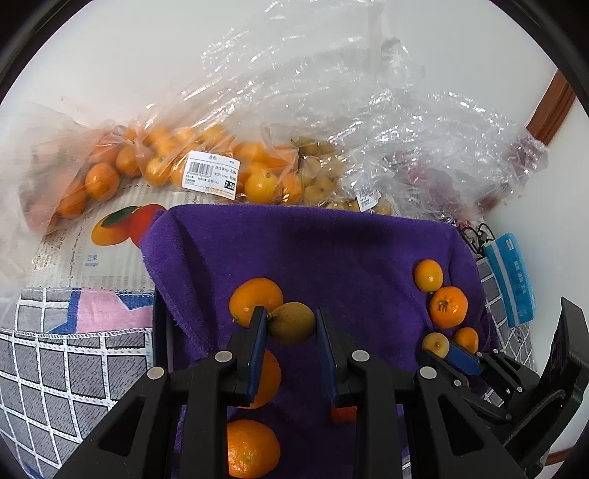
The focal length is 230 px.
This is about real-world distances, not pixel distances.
How far off is the spot at pixel [260, 100] from the spot at pixel [394, 324]? The distance of the spot at pixel [394, 324] from the spot at pixel [260, 100] is about 0.235 metres.
Please verify whether the lens is less than 0.05 metres from the spot at pixel [338, 410]. Write 1 for yes and 0 for no. 0
Depth of the spot at pixel [260, 100] from the viewer? The range from the camera to the spot at pixel [260, 100] is 0.167 metres.
